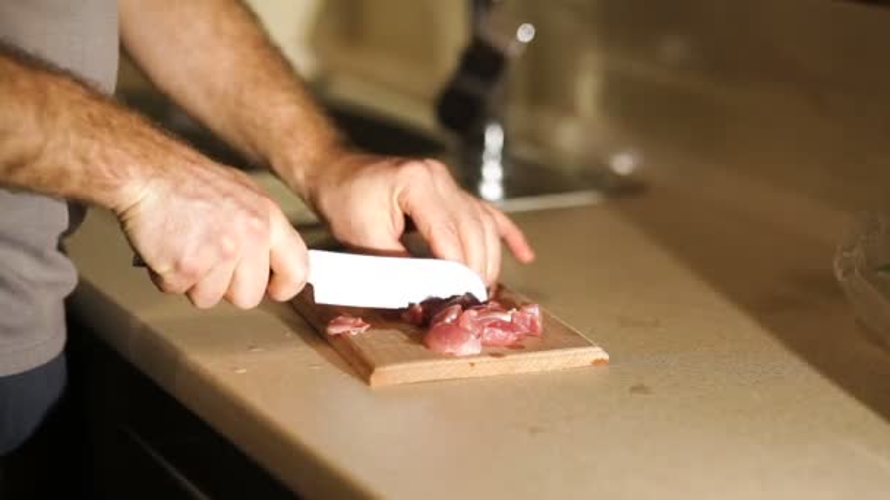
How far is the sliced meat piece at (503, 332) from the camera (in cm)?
183.0
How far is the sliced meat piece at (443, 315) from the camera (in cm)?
182.0
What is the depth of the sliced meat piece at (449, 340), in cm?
180.2
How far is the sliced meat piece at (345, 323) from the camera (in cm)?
184.2
